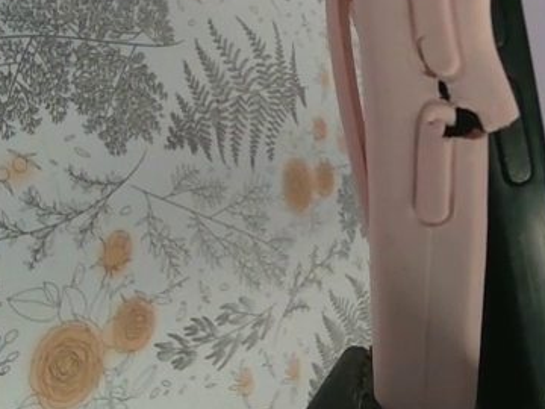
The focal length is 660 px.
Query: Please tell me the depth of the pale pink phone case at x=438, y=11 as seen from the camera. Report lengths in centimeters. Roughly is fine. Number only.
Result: 6
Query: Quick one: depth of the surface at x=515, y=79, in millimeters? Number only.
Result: 68
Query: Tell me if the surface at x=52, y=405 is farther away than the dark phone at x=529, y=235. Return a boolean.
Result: True
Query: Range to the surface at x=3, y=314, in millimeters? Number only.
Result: 304
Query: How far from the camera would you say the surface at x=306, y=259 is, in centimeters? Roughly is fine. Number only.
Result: 50
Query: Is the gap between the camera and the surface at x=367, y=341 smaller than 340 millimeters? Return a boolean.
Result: False
